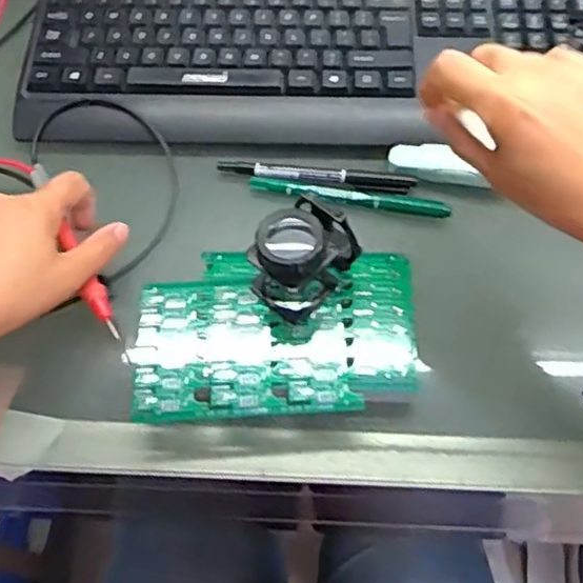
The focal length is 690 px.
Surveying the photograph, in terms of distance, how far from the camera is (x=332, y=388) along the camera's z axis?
0.389 metres

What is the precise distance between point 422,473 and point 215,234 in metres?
0.207

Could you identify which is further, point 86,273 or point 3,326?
point 86,273

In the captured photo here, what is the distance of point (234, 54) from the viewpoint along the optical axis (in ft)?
1.653

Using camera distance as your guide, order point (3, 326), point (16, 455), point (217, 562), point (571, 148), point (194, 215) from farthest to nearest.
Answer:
point (217, 562) → point (194, 215) → point (16, 455) → point (3, 326) → point (571, 148)

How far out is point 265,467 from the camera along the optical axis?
0.399 m

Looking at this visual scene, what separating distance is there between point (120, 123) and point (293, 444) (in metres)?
0.259

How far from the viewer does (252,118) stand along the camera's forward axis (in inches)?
19.32

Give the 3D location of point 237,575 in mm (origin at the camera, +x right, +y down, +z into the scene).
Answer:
(-44, 230, 571)

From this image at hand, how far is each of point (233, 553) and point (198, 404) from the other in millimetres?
247

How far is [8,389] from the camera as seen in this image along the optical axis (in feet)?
1.405

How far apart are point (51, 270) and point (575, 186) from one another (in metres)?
0.278

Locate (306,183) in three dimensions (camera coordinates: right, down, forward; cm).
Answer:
(1.1, -7.6, 47.9)

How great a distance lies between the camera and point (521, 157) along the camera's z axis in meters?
0.325

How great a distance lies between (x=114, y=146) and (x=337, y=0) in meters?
0.204

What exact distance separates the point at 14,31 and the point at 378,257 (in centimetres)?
35.8

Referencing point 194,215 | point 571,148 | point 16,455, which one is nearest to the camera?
point 571,148

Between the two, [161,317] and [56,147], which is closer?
[161,317]

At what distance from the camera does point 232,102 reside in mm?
491

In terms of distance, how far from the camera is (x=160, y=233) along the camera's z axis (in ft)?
1.537

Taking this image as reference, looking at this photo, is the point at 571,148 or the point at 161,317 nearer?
the point at 571,148

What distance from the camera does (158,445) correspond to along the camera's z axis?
0.407 meters

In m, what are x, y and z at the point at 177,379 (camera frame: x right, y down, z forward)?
(-0.064, 0.050, 0.395)
